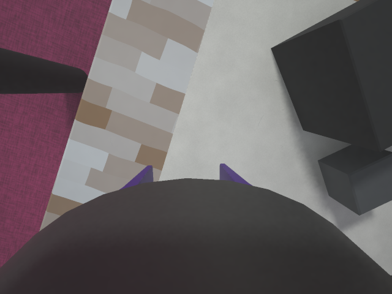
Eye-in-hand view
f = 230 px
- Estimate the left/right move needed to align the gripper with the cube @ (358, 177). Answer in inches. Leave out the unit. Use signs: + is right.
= 5.3
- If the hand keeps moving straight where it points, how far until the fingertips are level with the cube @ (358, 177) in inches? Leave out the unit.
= 1.0
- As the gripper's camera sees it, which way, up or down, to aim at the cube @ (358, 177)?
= down
